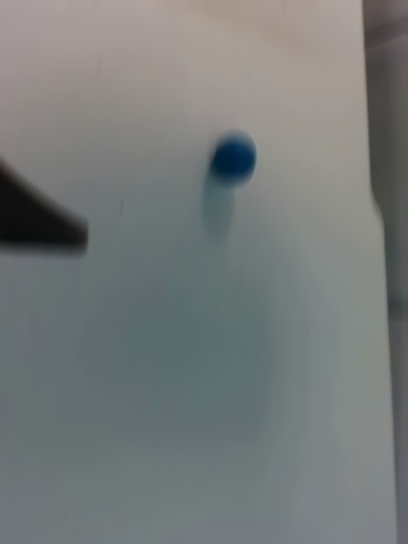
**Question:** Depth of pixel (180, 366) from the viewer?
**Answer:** Depth: 0.486m.

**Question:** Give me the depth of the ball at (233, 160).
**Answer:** About 0.490m.

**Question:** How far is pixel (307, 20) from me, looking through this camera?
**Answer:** Roughly 0.634m.

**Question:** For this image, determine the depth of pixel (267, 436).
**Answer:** I'd say 0.566m.

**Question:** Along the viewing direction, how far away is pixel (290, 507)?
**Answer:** I'd say 0.588m.

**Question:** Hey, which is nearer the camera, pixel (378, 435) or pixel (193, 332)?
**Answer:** pixel (193, 332)

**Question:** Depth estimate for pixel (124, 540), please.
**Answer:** That's 0.437m.

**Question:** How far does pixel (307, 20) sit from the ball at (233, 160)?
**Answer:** That's roughly 0.265m.

